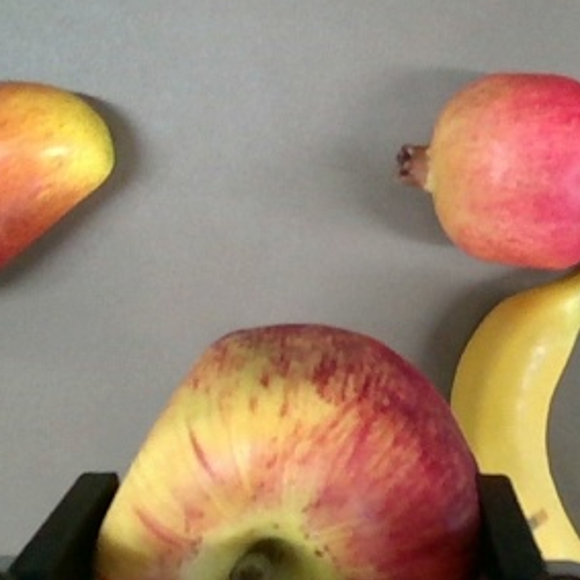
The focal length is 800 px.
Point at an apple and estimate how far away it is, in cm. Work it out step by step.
Pixel: (287, 550)
Opposite edges: (105, 519), (478, 519)
Size in pixels = 478 - 105 = 373 px
True size ≈ 6.3 cm
Depth = focal length · true size / size in pixels = 800 · 6.3 / 373 = 13.5 cm
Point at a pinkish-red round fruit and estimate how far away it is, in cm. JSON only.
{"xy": [525, 171], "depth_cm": 27.0}
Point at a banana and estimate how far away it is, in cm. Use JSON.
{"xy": [521, 347], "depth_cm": 31.5}
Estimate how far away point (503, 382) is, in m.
0.314
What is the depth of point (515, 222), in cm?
27.5
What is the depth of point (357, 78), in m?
0.336
